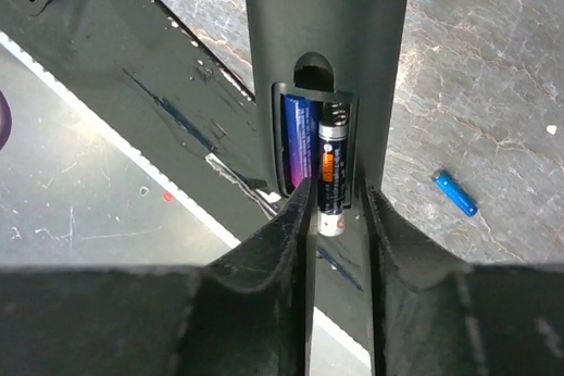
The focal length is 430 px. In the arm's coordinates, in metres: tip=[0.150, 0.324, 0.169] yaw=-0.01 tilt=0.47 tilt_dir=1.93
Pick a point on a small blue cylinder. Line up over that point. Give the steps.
Small blue cylinder: pixel (443, 180)
Spot straight below the gripper: (337, 185)
Gap right in the image: about 0.052 m
Gap up in the image: about -0.087 m
Image right, in the arm's axes = (cos(yaw), sin(yaw)) = (cos(-0.01), sin(-0.01)) = (1.000, -0.010)
Image up, in the arm's axes = (-sin(yaw), cos(yaw)) = (0.010, 1.000)
Move = gap right * image right + gap up * image up = 0.052 * (1.000, -0.010) + (-0.087) * (0.010, 1.000) = (0.051, -0.088) m
Goal = tip + move = (0.150, 0.324) + (0.051, -0.088) = (0.201, 0.236) m
Length of the move = sqrt(0.051^2 + (-0.088)^2) = 0.102 m
Lined up before moving (within 0.02 m)? 0.102 >= 0.02, so no
